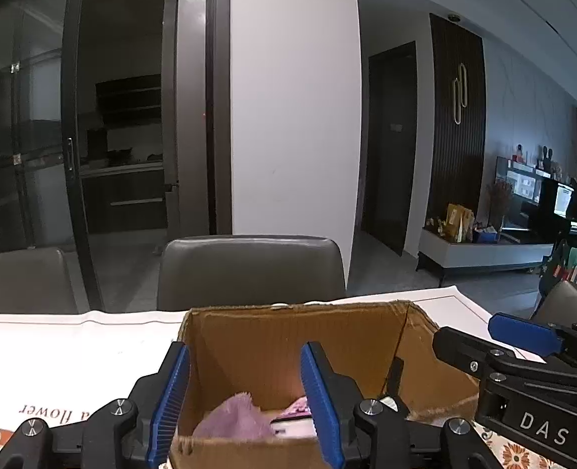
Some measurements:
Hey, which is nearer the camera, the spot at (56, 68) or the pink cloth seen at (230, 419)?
pink cloth seen at (230, 419)
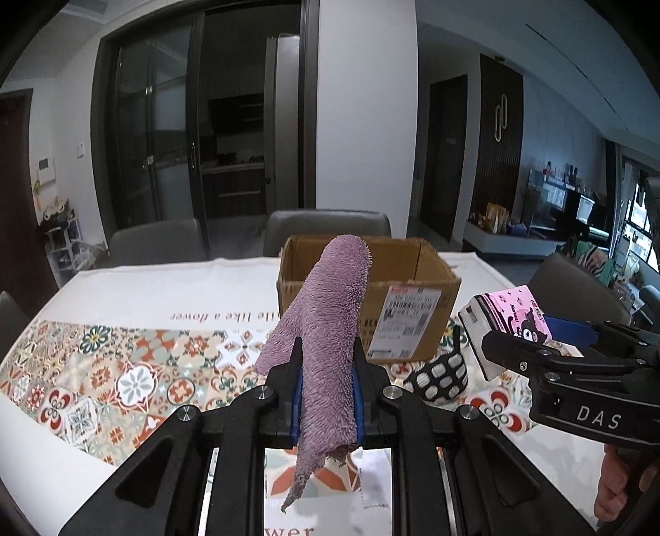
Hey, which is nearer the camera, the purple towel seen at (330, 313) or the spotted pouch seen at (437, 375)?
purple towel
